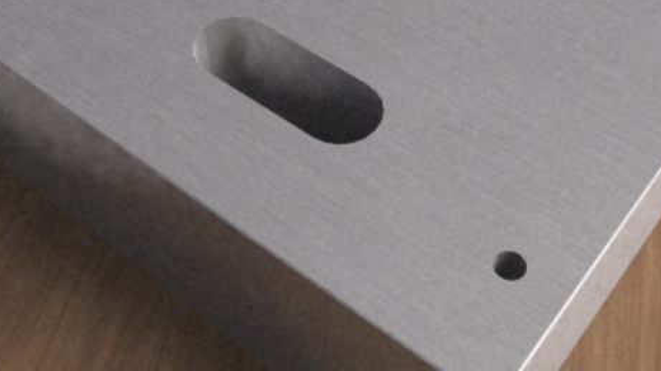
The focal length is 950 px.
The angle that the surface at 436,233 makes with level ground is 0 degrees.
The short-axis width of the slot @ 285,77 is 2.2 cm.
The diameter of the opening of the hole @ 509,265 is 0.8 cm.
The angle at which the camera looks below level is 55 degrees.
